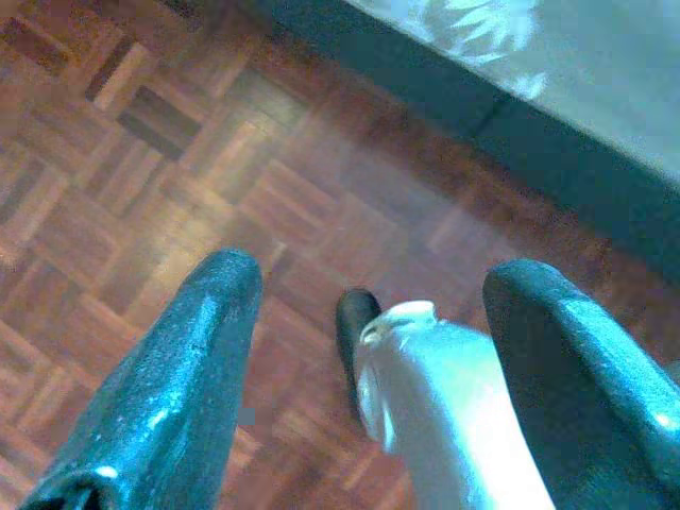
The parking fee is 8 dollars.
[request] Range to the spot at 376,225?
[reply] 0.670 meters.
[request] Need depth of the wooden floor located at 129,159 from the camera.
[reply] 0.689 meters.
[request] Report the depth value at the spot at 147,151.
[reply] 0.688 meters.
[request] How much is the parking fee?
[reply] The parking fee is 8 dollars.
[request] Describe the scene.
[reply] Two dark teal gripper fingers reach over a reddish-brown parquet floor. Between them is a whitish, fabric-like object with a slim dark object beside it. At the top right is a greyish surface with a white pattern and a dark edge.
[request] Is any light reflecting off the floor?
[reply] Yes, there is a bright sheen on part of the floor.
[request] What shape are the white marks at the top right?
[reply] Leaf-like
